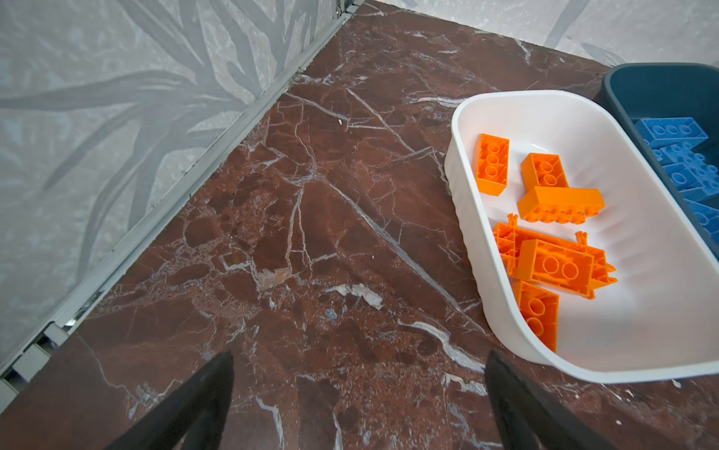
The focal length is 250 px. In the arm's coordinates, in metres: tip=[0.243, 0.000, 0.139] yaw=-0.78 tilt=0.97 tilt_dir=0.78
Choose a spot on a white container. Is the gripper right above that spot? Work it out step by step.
White container: at (642, 333)
Going straight down, the gripper lands at: (351, 371)
Gap right in the picture ≈ 0.248 m
Gap up in the picture ≈ 0.025 m
Picture right, in the arm's axes = (cos(yaw), sin(yaw)) = (cos(-0.78), sin(-0.78)) = (0.711, -0.703)
Picture up, in the arm's axes = (-sin(yaw), cos(yaw)) = (0.703, 0.711)
Move = gap right * picture right + gap up * picture up = 0.248 * (0.711, -0.703) + 0.025 * (0.703, 0.711) = (0.194, -0.157) m
New position = tip + move = (0.243, 0.000) + (0.194, -0.157) = (0.437, -0.157) m
Distance to move = sqrt(0.194^2 + (-0.157)^2) = 0.250 m
Lined up (within 0.02 m)? 0.250 >= 0.02, so no
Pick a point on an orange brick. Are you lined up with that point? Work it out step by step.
Orange brick: at (490, 158)
Going straight down, the gripper lands at: (351, 371)
Gap right in the picture ≈ 0.153 m
Gap up in the picture ≈ 0.194 m
Picture right, in the arm's axes = (cos(yaw), sin(yaw)) = (cos(-0.78), sin(-0.78)) = (0.711, -0.703)
Picture up, in the arm's axes = (-sin(yaw), cos(yaw)) = (0.703, 0.711)
Move = gap right * picture right + gap up * picture up = 0.153 * (0.711, -0.703) + 0.194 * (0.703, 0.711) = (0.245, 0.030) m
New position = tip + move = (0.243, 0.000) + (0.245, 0.030) = (0.488, 0.030) m
Distance to move = sqrt(0.245^2 + 0.030^2) = 0.247 m
Lined up (within 0.02 m)? 0.247 >= 0.02, so no
